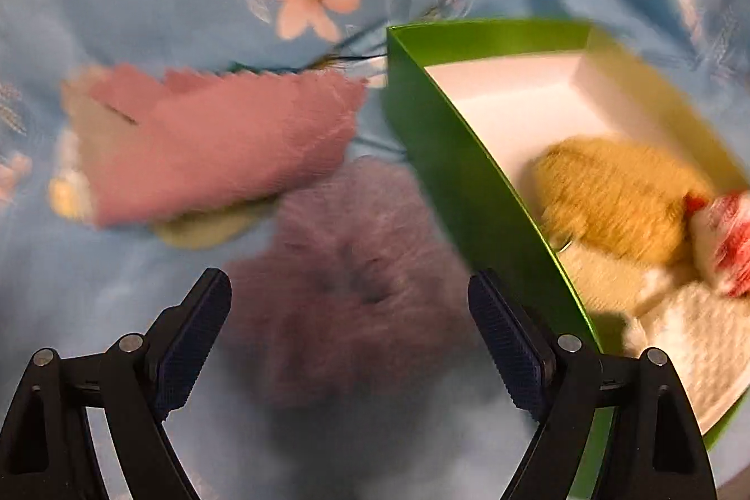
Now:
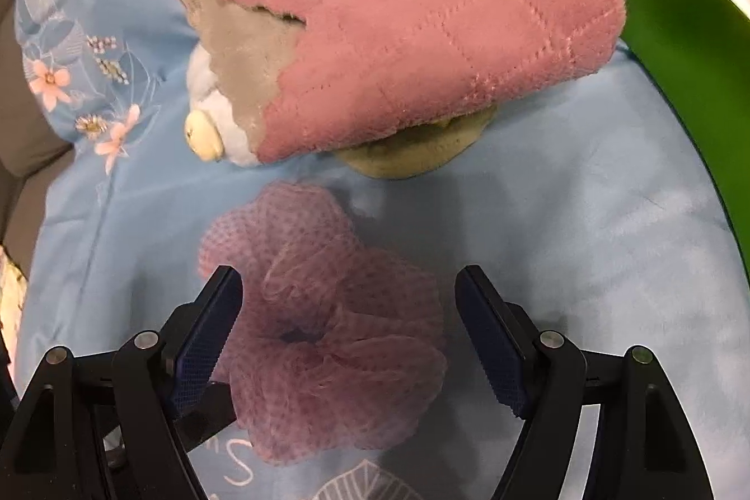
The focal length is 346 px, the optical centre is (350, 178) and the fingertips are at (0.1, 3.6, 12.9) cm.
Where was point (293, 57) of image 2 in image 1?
[125, 152]
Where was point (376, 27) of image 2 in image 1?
[178, 137]
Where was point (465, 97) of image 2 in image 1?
[223, 195]
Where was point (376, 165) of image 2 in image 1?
[177, 238]
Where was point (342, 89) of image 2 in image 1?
[148, 181]
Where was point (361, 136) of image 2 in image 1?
[157, 216]
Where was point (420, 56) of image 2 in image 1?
[199, 162]
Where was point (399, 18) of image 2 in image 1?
[194, 131]
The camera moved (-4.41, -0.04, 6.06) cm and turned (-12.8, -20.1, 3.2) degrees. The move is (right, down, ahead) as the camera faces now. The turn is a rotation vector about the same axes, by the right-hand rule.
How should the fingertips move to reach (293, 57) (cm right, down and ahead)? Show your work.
In image 1: (125, 152)
Lens distortion: too large to triangulate
Estimated depth ≈ 14.3 cm
Right of the camera ≈ -2.5 cm
Down from the camera ≈ -5.3 cm
Offset = (right, down, depth) − fingertips = (-2.5, -5.3, 14.3) − (0.1, 3.6, 12.9) = (-2.6, -8.9, 1.4) cm
Between the fingers? no
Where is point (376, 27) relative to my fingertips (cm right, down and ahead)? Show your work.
In image 1: (178, 137)
Lens distortion: too large to triangulate
Estimated depth ≈ 12.9 cm
Right of the camera ≈ 1.0 cm
Down from the camera ≈ -6.0 cm
Offset = (right, down, depth) − fingertips = (1.0, -6.0, 12.9) − (0.1, 3.6, 12.9) = (0.9, -9.6, 0.0) cm
Between the fingers? no
